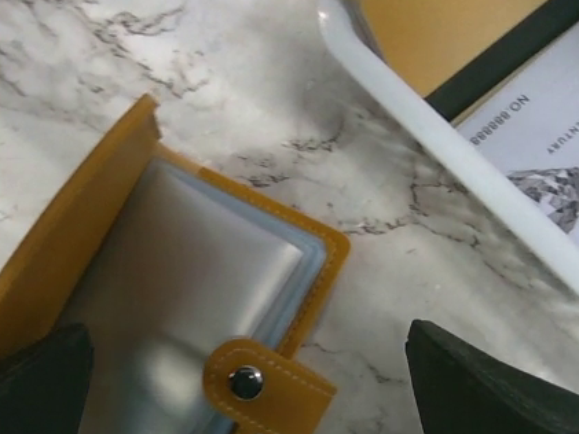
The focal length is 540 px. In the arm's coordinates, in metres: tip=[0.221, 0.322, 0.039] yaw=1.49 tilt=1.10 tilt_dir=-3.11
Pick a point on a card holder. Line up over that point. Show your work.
Card holder: at (197, 282)
Where the gripper would land: (247, 336)
Error right in the picture ≈ -0.016 m
Error up in the picture ≈ 0.017 m
Picture right, in the arm's axes = (cos(yaw), sin(yaw)) = (cos(1.49), sin(1.49)) = (0.081, 0.997)
Picture up, in the arm's axes = (-sin(yaw), cos(yaw)) = (-0.997, 0.081)
Move = error right × picture right + error up × picture up = -0.016 × (0.081, 0.997) + 0.017 × (-0.997, 0.081) = (-0.018, -0.015) m
New position = tip + move = (0.221, 0.322) + (-0.018, -0.015) = (0.203, 0.307) m
Length of the move = √((-0.018)² + (-0.015)²) = 0.023 m
Lined up already (within 0.02 m)? 0.023 ≥ 0.02, so no
